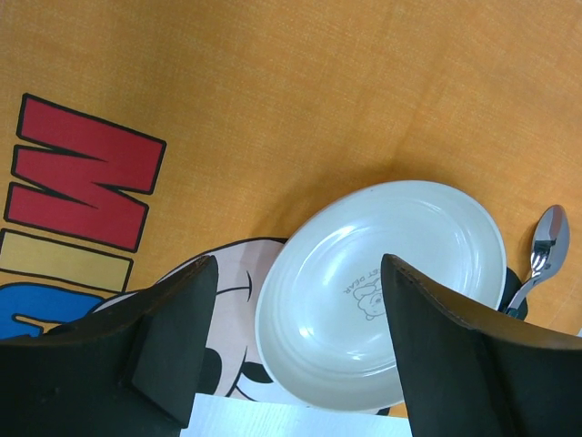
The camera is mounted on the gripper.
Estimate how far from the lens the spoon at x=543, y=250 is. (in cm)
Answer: 30.3
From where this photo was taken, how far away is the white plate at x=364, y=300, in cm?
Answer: 28.1
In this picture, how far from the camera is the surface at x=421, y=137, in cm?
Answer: 24.5
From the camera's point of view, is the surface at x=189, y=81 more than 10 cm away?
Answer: yes
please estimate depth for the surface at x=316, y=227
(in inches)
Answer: 9.0
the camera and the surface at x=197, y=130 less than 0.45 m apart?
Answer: yes
